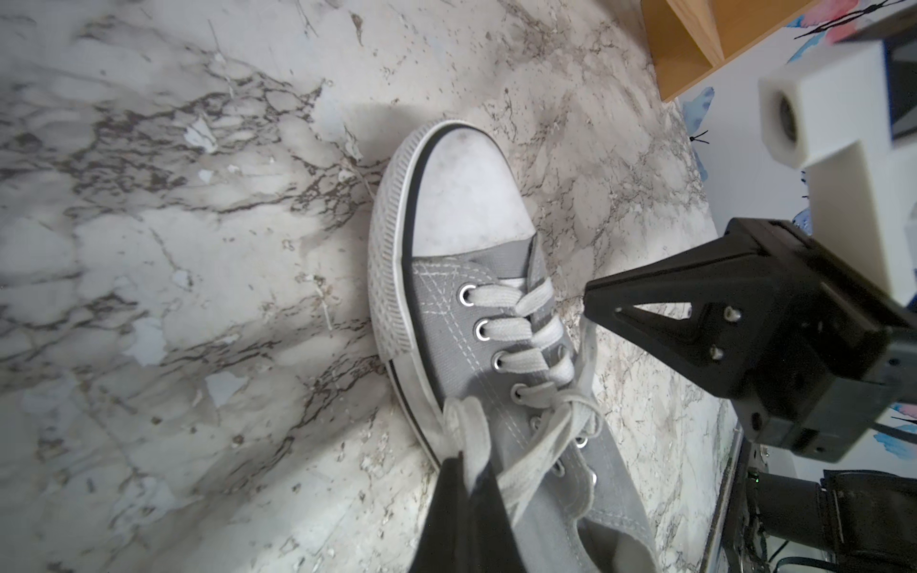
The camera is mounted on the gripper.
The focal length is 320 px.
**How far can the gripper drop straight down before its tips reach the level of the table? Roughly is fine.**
2 in

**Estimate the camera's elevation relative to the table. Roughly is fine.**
5 in

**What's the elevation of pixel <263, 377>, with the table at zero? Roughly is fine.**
0 in

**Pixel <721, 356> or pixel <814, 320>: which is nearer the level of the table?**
pixel <721, 356>

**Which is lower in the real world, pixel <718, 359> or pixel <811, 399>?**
pixel <718, 359>

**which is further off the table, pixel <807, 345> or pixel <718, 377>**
pixel <807, 345>

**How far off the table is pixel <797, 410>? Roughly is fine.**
4 in

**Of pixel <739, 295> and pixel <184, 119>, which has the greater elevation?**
pixel <739, 295>

